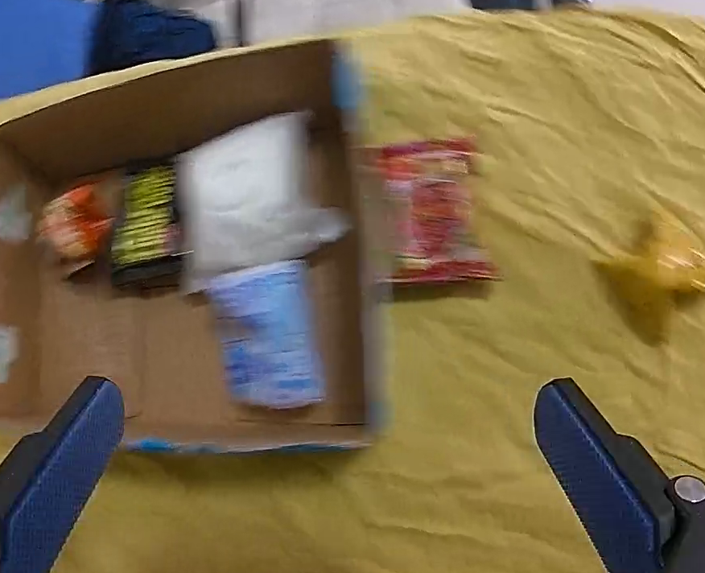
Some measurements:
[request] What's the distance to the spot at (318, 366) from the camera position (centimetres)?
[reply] 35.0 centimetres
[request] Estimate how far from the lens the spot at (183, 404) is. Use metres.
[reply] 0.360 metres
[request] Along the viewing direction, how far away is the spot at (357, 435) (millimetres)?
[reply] 262 millimetres
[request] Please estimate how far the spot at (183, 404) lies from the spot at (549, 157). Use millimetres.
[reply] 342 millimetres
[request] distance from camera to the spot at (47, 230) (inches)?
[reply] 13.6 inches
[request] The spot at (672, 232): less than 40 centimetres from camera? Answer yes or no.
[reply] Yes
